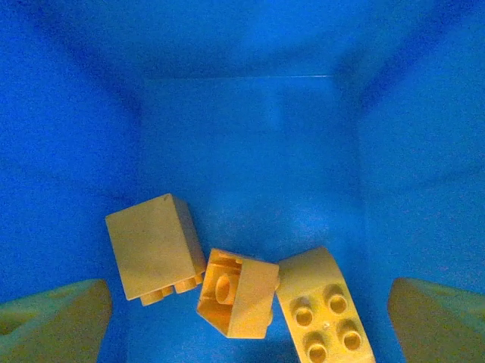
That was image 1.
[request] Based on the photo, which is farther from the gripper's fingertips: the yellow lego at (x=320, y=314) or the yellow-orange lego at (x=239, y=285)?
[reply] the yellow lego
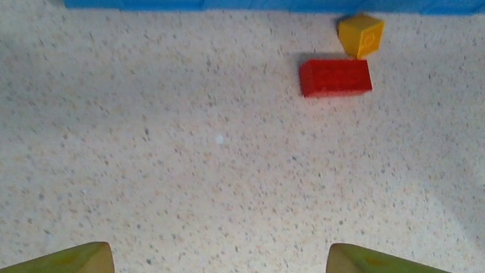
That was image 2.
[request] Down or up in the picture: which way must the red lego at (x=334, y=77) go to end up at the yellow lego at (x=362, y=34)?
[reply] up
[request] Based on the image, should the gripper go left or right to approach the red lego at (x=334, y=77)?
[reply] right
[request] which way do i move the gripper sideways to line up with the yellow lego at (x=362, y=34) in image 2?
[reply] right
